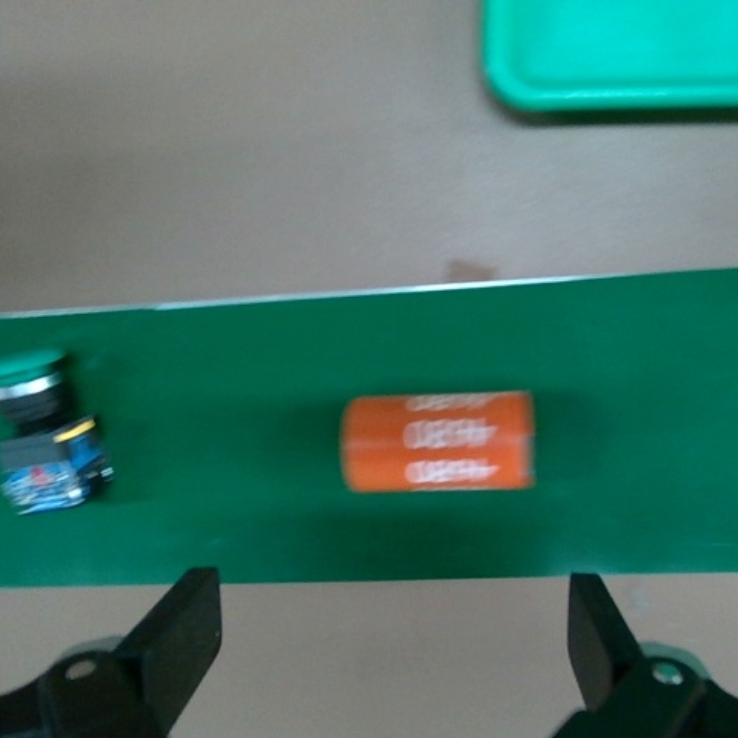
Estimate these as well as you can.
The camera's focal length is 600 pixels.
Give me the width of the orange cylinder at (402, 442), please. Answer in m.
roughly 0.04 m
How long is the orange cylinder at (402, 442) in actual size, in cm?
roughly 8 cm
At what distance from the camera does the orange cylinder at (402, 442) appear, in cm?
roughly 26 cm
